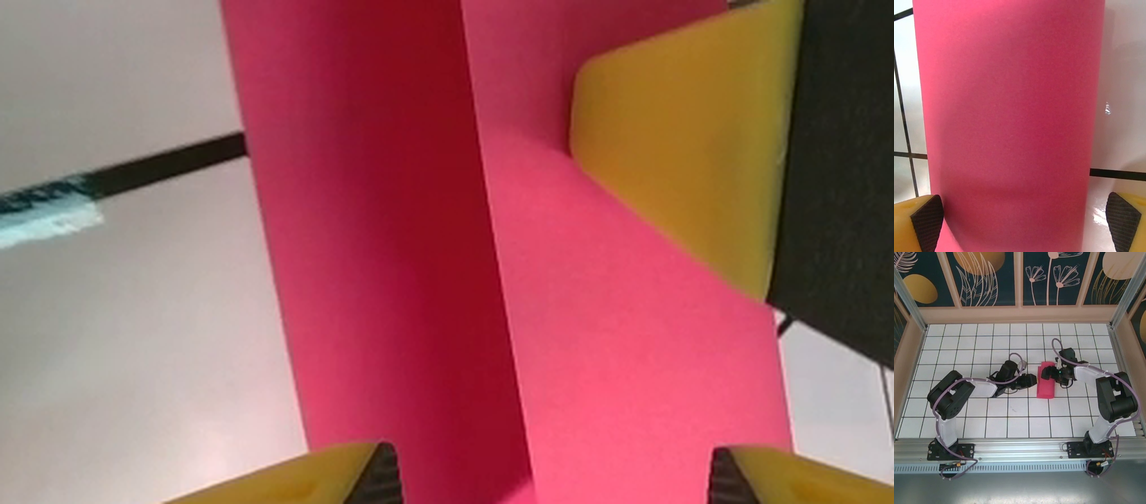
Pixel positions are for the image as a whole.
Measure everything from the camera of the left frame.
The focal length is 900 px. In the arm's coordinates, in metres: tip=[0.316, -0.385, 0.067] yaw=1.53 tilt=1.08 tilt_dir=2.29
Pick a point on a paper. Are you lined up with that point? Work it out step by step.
Paper: at (570, 64)
Going straight down, the gripper lands at: (235, 444)
Offset right in the image ~ 0.024 m
Offset up in the image ~ 0.054 m
Image right, in the arm's axes = (cos(yaw), sin(yaw)) = (cos(1.53), sin(1.53)) = (0.041, 0.999)
Image up, in the arm's axes = (-sin(yaw), cos(yaw)) = (-0.999, 0.041)
Move = offset right * image right + offset up * image up = 0.024 * (0.041, 0.999) + 0.054 * (-0.999, 0.041) = (-0.053, 0.026) m
Target = tip + move = (0.316, -0.385) + (-0.053, 0.026) = (0.263, -0.359) m
Length of the move = sqrt((-0.053)**2 + 0.026**2) = 0.059 m
Lined up (within 0.02 m)? 0.059 >= 0.02, so no
